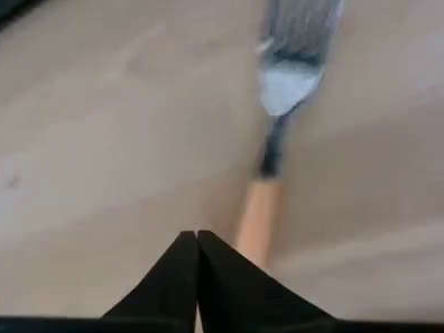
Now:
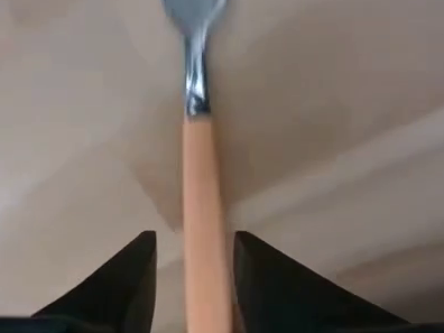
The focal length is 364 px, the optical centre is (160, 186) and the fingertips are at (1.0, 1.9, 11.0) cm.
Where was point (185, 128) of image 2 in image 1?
[252, 189]
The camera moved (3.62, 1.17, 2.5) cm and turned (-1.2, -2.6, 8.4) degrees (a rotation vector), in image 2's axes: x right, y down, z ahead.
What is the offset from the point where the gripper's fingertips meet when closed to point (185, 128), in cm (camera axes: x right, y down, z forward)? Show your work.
Same point in image 1: (252, 189)
Lens distortion: small
Without the rotation = (252, 189) rotated by (1.2, 2.6, -8.4) degrees = (269, 167)
Parallax in x = 269 − 185 = 84 px
Pixels from centre = 269 − 160 = 109 px
Depth = (focal length × move right − pixels from centre × move ahead) ÷ parallax = (364 × 3.62 − 109 × 2.5) ÷ 84 = (1317.68 − 272.5) ÷ 84 = 1045.18 ÷ 84 = 12.4 cm
Right of the camera = (x − centre x) × depth ÷ focal length = (185 − 160) × 12.4 ÷ 364 = 0.9 cm
Down from the camera = (y − centre y) × depth ÷ focal length = (128 − 186) × 12.4 ÷ 364 = -2.0 cm
Offset = (right, down, depth) − fingertips = (0.9, -2.0, 12.4) − (1.0, 1.9, 11.0) = (-0.1, -3.9, 1.4) cm
Would closing now pinch that exact spot? no
